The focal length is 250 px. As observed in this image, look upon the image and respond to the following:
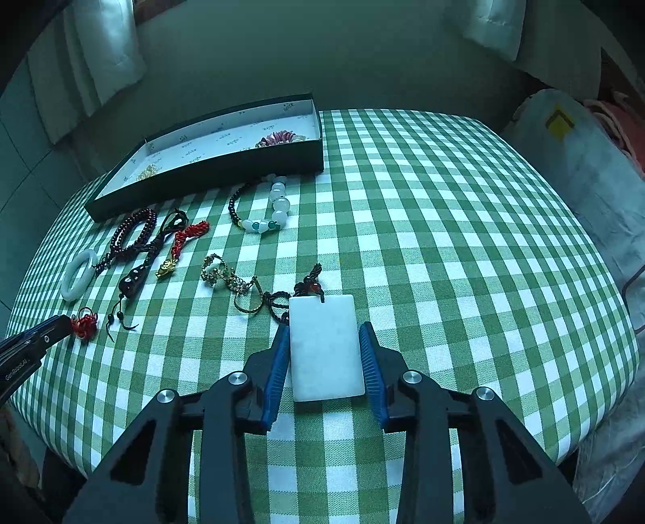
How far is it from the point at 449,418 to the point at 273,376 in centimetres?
6.2

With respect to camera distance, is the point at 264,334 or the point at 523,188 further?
the point at 523,188

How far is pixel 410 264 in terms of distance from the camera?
0.520 ft

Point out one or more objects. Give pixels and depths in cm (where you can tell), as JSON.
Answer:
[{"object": "gold chain", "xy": [224, 274]}, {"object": "white rectangular jade pendant", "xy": [325, 348], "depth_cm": 11.4}, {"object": "white-and-dark bead bracelet", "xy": [265, 207]}]

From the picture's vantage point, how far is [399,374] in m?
0.079

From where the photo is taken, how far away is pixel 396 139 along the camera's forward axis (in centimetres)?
27.5

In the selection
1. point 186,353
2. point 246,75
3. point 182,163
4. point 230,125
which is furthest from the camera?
point 246,75

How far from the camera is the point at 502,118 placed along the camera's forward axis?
49.1cm

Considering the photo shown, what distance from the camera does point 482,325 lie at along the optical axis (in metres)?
0.128

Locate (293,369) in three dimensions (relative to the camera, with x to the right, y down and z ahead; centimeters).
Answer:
(-1.6, 4.7, 11.0)

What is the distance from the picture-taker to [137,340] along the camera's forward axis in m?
0.131

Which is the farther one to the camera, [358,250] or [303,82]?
[303,82]

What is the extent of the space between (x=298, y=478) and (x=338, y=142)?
318mm

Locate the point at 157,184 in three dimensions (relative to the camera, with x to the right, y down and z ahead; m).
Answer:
(-0.186, -0.092, 0.209)

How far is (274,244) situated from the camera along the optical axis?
6.92 inches

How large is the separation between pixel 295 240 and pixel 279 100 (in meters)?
0.303

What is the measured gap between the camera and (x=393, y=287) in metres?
0.149

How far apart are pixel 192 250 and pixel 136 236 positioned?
0.309ft
